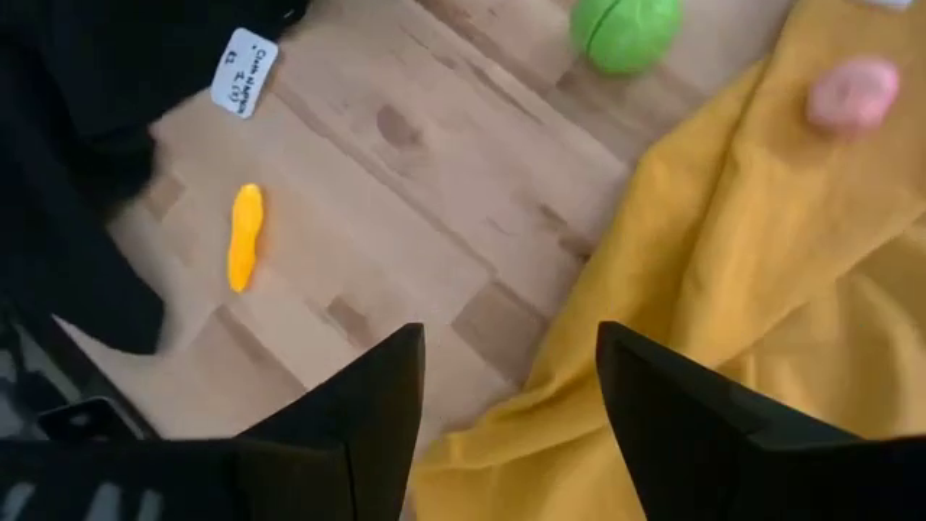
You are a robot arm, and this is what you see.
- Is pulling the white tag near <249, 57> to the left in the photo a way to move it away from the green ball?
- Yes
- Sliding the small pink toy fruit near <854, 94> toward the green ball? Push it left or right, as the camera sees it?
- Left
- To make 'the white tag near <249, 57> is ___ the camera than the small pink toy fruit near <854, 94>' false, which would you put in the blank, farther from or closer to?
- Closer to
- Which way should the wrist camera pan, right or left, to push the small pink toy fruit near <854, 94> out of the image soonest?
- Left
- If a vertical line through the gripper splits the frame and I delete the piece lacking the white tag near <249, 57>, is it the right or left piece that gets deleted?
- Right
